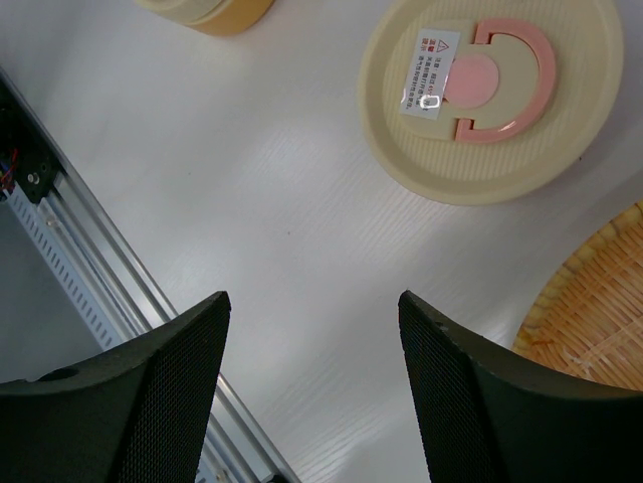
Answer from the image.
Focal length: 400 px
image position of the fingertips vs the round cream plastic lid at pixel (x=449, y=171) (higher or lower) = lower
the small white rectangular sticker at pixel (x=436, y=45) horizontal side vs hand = right
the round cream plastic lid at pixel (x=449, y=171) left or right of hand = right
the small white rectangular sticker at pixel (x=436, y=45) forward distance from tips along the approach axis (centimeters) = 11.0
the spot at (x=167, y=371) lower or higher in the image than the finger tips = lower
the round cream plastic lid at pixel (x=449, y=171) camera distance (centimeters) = 19.4
